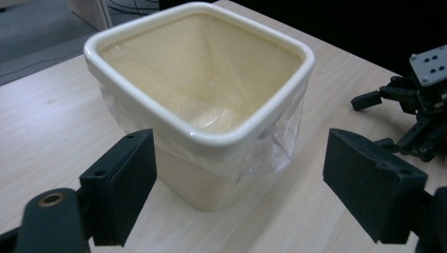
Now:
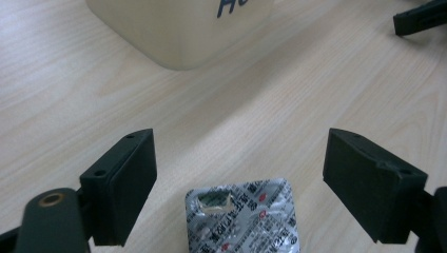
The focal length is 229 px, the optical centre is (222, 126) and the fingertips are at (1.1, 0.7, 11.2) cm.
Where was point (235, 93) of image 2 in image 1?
[250, 228]
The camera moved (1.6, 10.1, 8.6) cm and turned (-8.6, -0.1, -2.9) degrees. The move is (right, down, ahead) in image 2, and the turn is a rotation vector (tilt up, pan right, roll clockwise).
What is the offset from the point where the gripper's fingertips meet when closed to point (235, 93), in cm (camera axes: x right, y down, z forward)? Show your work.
Same point in image 1: (250, 228)
Lens distortion: small
With the camera's turn undone = (250, 228) rotated by (8.6, 0.1, 2.9) degrees = (245, 190)
Shift in y = 190 - 93 = 97 px
Pixels from centre = 190 - 126 = 64 px
Depth = (focal length * move down - pixels from centre * move ahead) / shift = (229 * 10.1 - 64 * 8.6) / 97 = (2312.9 - 550.4) / 97 = 1762.5 / 97 = 18.2 cm
Right of the camera = (x - centre x) * depth / focal length = (235 - 222) * 18.2 / 229 = 1.0 cm
Down from the camera = (y - centre y) * depth / focal length = (93 - 126) * 18.2 / 229 = -2.6 cm
From the fingertips = (right, down, depth) - fingertips = (1.0, -2.6, 18.2) - (1.1, 0.7, 11.2) = (-0.1, -3.3, 7.0) cm
If I closed now, would that point be between the fingertips? no
